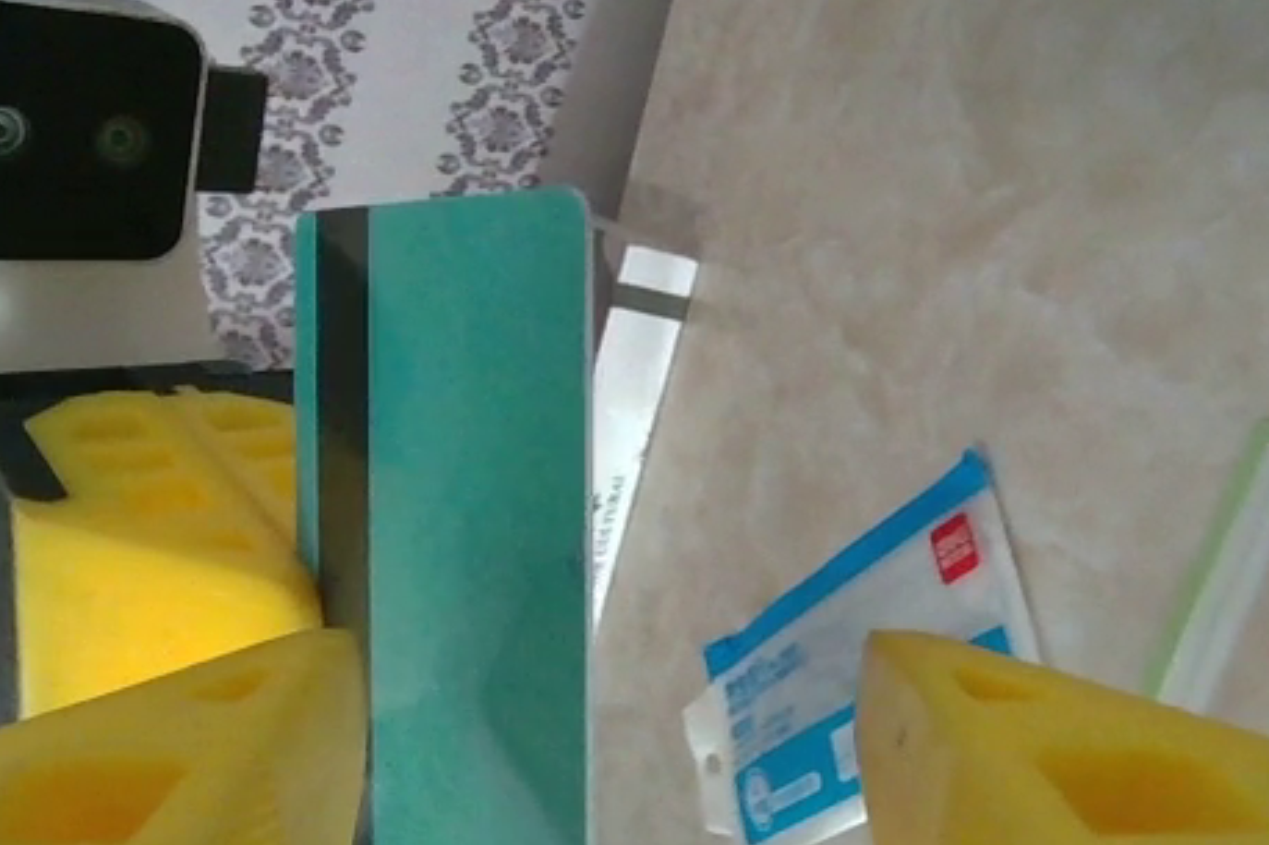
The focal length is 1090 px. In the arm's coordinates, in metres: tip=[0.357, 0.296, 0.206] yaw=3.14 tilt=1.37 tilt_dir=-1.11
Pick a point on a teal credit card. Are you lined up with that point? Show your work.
Teal credit card: at (455, 538)
Going straight down, the gripper lands at: (614, 686)
Error right in the picture ≈ 0.001 m
Error up in the picture ≈ 0.010 m
Picture right, in the arm's axes = (cos(yaw), sin(yaw)) = (cos(3.14), sin(3.14)) = (-1.000, 0.002)
Picture up, in the arm's axes = (-sin(yaw), cos(yaw)) = (-0.002, -1.000)
Move = error right × picture right + error up × picture up = 0.001 × (-1.000, 0.002) + 0.010 × (-0.002, -1.000) = (-0.001, -0.010) m
Goal = tip + move = (0.357, 0.296) + (-0.001, -0.010) = (0.356, 0.286) m
Length of the move = √((-0.001)² + (-0.010)²) = 0.010 m
Lined up (within 0.02 m)? 0.010 < 0.02, so yes
